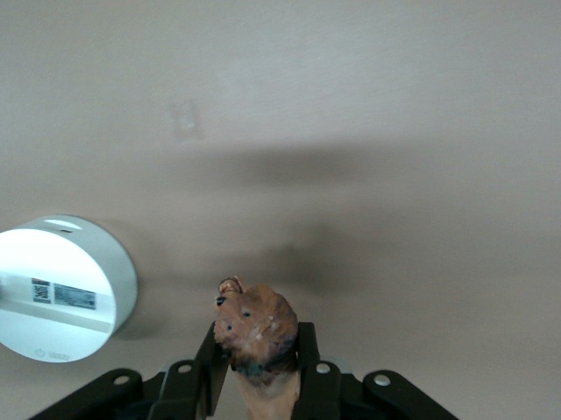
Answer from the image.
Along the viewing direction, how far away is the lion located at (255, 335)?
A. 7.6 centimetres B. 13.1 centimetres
B. 13.1 centimetres
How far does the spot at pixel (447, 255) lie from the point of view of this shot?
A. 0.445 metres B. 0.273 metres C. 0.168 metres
B. 0.273 metres
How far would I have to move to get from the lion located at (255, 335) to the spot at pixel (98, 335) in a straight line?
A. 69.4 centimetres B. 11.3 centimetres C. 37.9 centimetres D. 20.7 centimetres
D. 20.7 centimetres
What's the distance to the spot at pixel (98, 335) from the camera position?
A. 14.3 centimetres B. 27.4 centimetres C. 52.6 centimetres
B. 27.4 centimetres
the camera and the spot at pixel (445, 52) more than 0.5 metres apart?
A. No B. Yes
A. No
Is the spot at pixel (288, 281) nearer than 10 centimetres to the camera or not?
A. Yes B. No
B. No
